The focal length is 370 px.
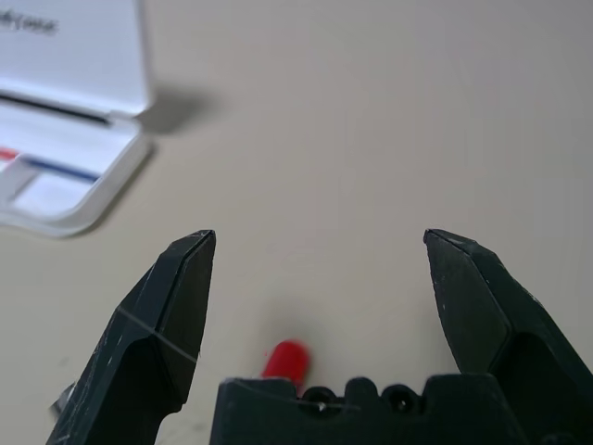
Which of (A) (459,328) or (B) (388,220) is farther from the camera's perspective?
(B) (388,220)

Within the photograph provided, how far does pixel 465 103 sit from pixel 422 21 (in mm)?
128

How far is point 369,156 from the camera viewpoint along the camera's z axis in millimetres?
239

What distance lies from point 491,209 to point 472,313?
0.478 ft

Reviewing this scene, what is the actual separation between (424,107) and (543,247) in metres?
0.128

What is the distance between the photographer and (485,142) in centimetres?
24.6

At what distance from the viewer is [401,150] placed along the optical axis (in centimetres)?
24.2

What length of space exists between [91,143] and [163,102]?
0.207ft

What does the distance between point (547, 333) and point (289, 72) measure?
0.888 ft

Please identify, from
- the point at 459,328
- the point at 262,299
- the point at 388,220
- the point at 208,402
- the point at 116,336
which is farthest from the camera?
the point at 388,220

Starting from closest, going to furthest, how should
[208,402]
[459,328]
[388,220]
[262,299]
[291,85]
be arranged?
[459,328]
[208,402]
[262,299]
[388,220]
[291,85]

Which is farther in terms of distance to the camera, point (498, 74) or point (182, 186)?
point (498, 74)

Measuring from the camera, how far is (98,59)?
0.233 metres

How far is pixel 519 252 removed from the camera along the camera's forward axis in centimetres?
19.5

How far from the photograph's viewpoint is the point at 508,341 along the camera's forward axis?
0.245ft

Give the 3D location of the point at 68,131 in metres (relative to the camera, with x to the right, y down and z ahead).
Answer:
(-0.151, -0.061, 0.246)

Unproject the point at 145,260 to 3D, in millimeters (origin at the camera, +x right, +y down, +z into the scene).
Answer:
(-78, 20, 193)

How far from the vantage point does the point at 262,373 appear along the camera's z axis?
0.523ft

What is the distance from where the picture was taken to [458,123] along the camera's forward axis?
0.845 ft

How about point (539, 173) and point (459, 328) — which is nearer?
point (459, 328)

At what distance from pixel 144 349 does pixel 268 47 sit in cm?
30.2

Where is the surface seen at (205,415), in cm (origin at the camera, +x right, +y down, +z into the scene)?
(-3.5, 8.0, 15.0)

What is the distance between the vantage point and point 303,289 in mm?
183
